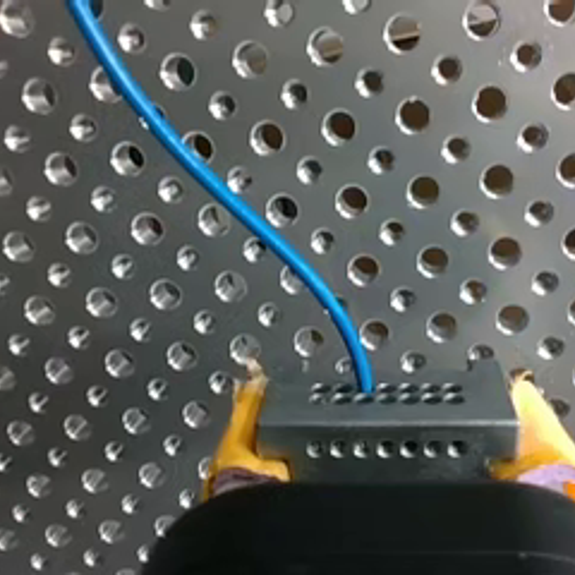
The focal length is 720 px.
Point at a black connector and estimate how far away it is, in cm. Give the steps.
Pixel: (391, 437)
Opposite edges: (259, 436), (512, 416)
Size in the image = √((512 - 259)² + (436 - 416)²) = 254 px
Real size ≈ 4.0 cm
Distance from the camera = focal length · real size / size in the image = 720 · 4.0 / 254 = 11.3 cm
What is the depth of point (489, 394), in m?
0.118
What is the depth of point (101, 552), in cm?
25.1
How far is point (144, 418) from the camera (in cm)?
23.3
